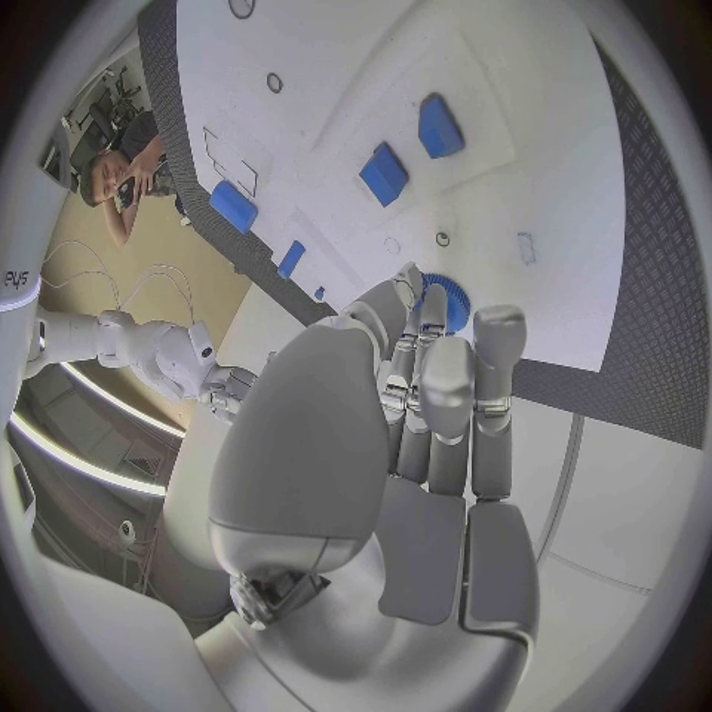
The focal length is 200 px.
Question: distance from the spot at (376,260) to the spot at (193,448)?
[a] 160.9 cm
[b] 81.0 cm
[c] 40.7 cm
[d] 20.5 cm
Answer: [a]

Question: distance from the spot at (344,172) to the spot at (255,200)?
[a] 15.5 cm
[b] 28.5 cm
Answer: [a]

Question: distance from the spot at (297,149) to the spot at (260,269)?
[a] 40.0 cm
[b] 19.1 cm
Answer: [a]

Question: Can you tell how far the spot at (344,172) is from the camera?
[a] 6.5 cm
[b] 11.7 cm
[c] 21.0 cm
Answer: [b]

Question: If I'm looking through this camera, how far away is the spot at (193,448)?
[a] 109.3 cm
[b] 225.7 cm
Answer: [a]

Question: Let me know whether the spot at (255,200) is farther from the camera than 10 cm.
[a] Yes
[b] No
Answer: [a]

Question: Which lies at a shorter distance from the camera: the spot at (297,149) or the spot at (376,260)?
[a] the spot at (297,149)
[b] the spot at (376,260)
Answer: [a]

